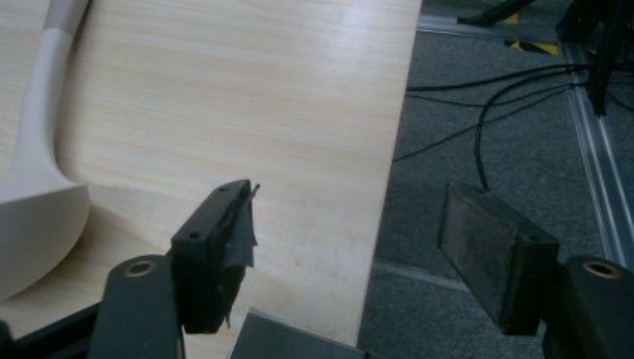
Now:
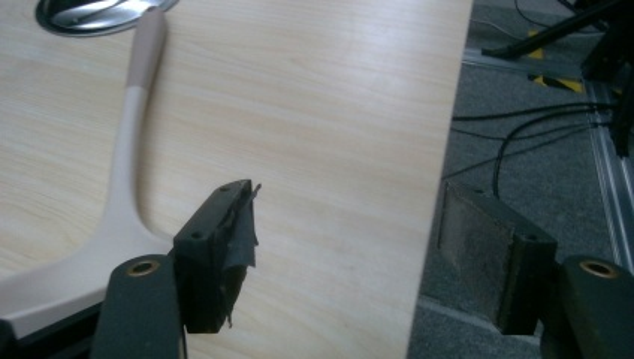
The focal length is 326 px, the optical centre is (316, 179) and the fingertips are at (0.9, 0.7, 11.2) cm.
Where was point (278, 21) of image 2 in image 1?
out of view
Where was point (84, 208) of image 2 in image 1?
out of view
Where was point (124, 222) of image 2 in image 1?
[38, 174]
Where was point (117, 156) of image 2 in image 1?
[31, 104]
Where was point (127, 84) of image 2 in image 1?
[45, 26]
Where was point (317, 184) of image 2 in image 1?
[266, 120]
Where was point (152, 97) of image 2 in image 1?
[79, 44]
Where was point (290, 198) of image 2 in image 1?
[236, 136]
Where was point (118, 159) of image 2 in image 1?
[33, 107]
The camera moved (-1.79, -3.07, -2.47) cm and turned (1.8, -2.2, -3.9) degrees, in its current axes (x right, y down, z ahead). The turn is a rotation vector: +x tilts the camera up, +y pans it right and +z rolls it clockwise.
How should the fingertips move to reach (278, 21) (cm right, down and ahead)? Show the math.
Match in image 1: out of view, so can't triangulate
Depth by eye: about 29.1 cm
Right of the camera = (x - centre x) * depth / focal length = (278 - 316) * 29.1 / 326 = -3.4 cm
Down from the camera = (y - centre y) * depth / focal length = (21 - 179) * 29.1 / 326 = -14.1 cm
Offset = (right, down, depth) - fingertips = (-3.4, -14.1, 29.1) - (0.9, 0.7, 11.2) = (-4.3, -14.8, 17.9) cm
Would closing now pinch that exact spot? no
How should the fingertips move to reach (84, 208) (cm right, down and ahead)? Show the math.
Match in image 1: out of view, so can't triangulate
Depth by eye: about 19.9 cm
Right of the camera = (x - centre x) * depth / focal length = (84 - 316) * 19.9 / 326 = -14.2 cm
Down from the camera = (y - centre y) * depth / focal length = (208 - 179) * 19.9 / 326 = 1.8 cm
Offset = (right, down, depth) - fingertips = (-14.2, 1.8, 19.9) - (0.9, 0.7, 11.2) = (-15.1, 1.1, 8.7) cm
Would closing now pinch that exact spot? no
